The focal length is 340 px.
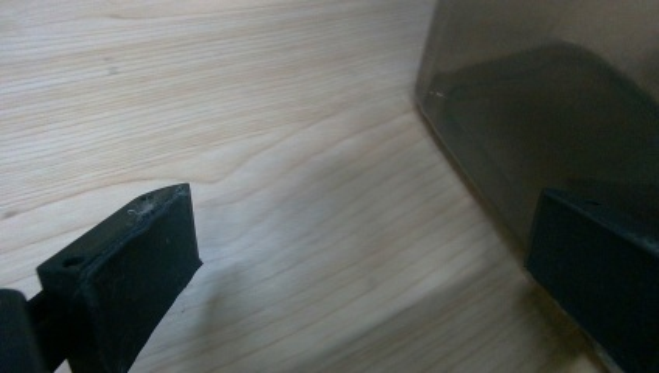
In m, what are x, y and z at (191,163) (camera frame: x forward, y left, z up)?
(0.128, 0.052, 0.009)

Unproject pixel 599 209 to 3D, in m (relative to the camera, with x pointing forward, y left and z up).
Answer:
(0.074, -0.060, -0.005)

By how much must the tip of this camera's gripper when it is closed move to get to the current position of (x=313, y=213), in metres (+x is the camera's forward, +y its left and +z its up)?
(0.009, 0.016, -0.002)

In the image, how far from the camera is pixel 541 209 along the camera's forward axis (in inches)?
3.31

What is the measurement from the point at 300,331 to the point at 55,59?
0.518 feet

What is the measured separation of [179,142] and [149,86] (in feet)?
0.114

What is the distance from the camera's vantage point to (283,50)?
164 mm

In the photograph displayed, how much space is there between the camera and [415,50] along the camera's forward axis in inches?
6.82

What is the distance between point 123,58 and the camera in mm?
152

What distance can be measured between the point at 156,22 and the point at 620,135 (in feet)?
0.626

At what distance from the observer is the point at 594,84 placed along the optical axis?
78mm

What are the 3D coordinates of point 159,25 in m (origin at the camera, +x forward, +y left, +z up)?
(0.165, 0.084, 0.080)

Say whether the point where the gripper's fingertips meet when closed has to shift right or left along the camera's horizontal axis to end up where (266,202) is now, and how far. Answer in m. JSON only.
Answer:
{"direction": "left", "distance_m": 0.033}

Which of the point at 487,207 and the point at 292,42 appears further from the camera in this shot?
the point at 292,42

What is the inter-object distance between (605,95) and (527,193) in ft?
0.108

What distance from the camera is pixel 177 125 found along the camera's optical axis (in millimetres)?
137

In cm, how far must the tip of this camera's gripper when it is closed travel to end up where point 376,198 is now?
1.7

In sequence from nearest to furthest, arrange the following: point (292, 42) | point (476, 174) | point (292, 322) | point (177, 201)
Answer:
point (177, 201) < point (292, 322) < point (476, 174) < point (292, 42)

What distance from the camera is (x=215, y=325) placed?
0.334 feet

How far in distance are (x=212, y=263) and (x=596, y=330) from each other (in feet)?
0.340

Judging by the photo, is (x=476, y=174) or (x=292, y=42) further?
(x=292, y=42)

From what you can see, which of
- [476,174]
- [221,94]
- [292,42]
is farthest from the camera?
[292,42]

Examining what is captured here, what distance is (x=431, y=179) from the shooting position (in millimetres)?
135

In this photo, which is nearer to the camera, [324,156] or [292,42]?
[324,156]

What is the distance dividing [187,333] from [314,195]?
6.1cm

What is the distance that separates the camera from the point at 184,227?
82 mm

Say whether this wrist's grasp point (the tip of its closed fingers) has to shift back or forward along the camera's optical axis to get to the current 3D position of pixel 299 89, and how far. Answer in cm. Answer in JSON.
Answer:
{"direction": "forward", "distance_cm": 3.9}
